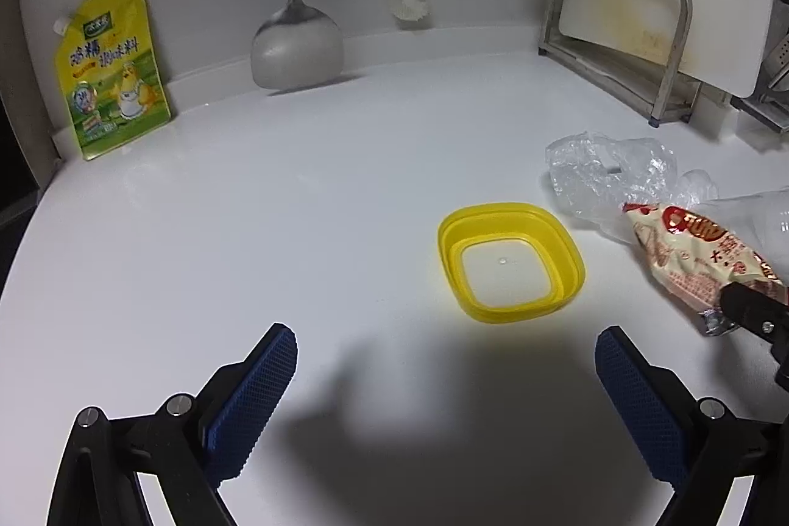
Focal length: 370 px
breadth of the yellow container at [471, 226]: 7 centimetres
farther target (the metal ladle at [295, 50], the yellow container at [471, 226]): The metal ladle
